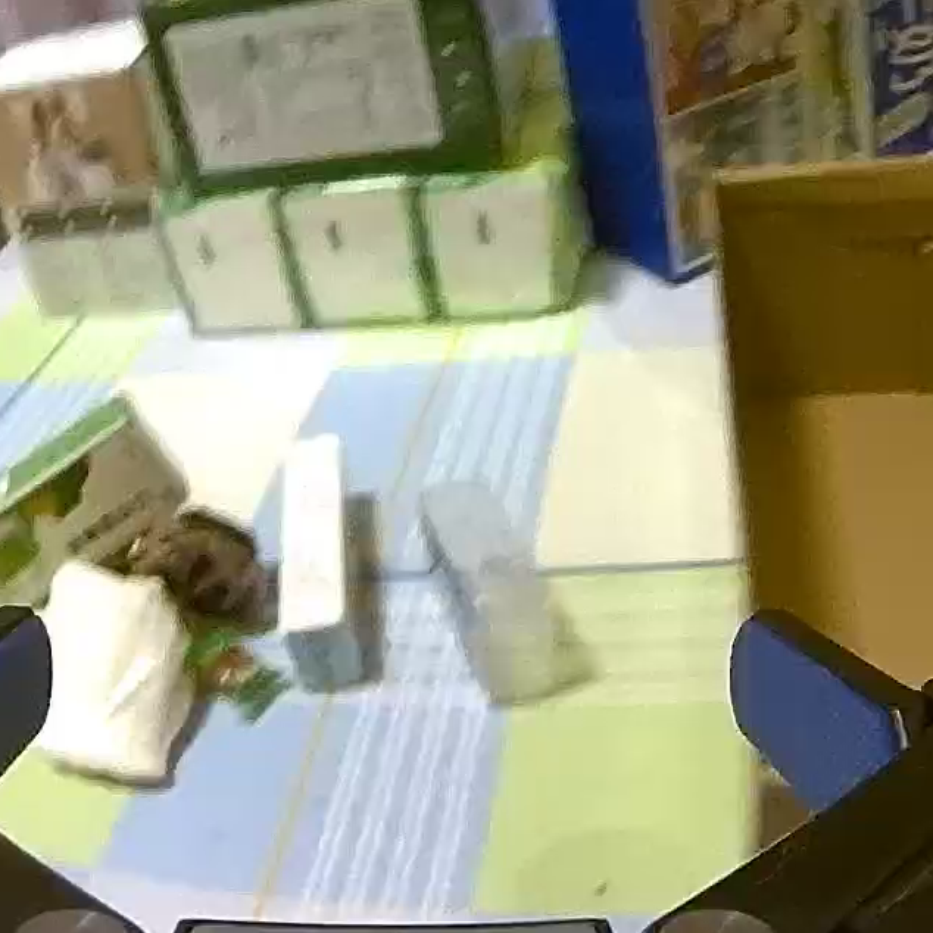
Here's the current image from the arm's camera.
the depth move for the blue box @ (779, 43) to reach the blue-printed pack, relative to the camera, is closer
The horizontal direction the long white box @ (318, 559) must move in the image to reach the blue-printed pack is right.
With the green carton @ (65, 499) as the reference, the blue-printed pack lies to the right in the picture.
